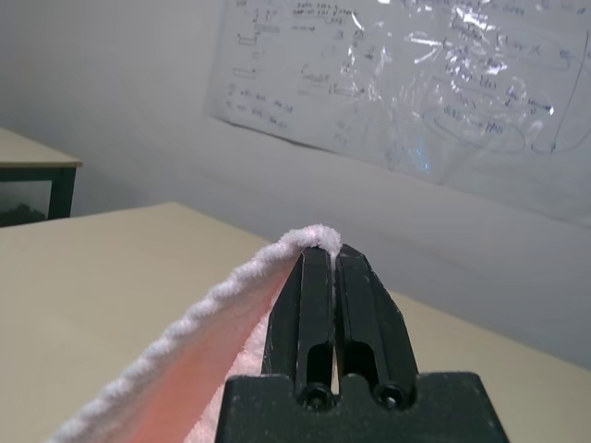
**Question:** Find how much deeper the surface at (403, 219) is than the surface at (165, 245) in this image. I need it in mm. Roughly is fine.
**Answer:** 394 mm

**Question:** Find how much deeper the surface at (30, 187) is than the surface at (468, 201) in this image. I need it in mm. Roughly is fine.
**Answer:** 502 mm

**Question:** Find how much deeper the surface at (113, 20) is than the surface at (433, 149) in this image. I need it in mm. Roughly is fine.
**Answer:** 250 mm

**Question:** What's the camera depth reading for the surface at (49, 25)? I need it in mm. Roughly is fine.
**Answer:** 1464 mm

